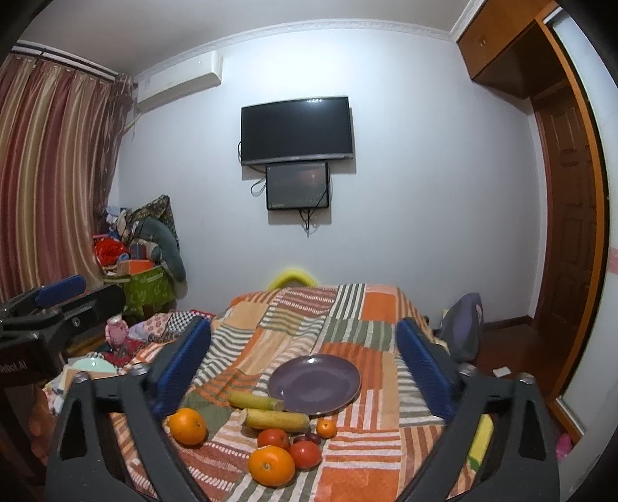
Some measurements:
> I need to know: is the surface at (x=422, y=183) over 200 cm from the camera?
no
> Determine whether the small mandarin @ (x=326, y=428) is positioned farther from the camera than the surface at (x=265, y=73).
no
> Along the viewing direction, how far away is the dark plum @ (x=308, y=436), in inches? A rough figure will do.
12 in
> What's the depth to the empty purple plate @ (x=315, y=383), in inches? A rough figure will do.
18 in
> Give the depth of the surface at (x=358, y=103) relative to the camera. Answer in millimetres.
1340 mm
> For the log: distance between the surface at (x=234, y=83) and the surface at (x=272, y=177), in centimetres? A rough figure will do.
89 cm
